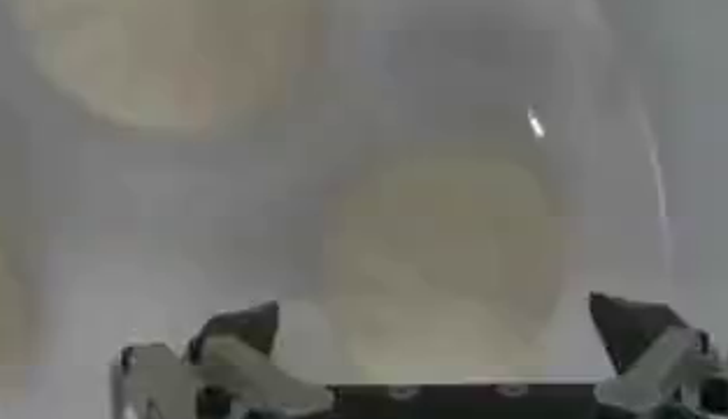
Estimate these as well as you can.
* **depth margin the surface at <484, 229> over the surface at <8, 84> (centimetres):** 3.5
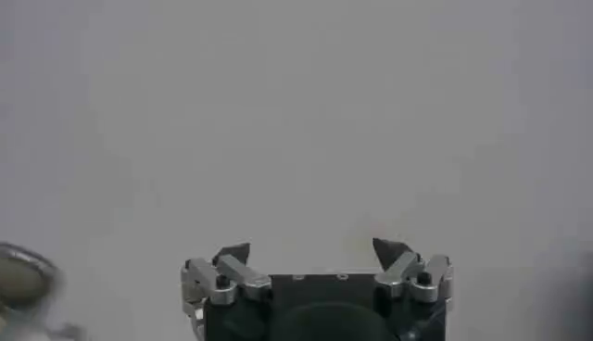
* **depth margin the surface at <566, 207> over the surface at <56, 203> (centimetres):** 7.5
